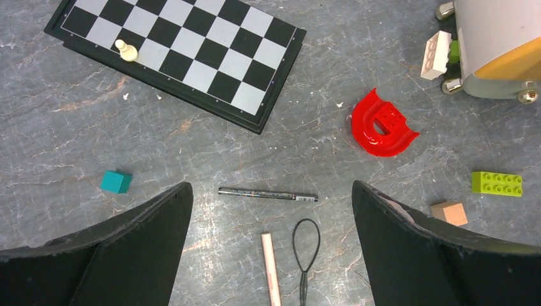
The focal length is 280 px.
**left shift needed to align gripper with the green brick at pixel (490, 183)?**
No.

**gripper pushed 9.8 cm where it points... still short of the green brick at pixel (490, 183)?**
Yes.

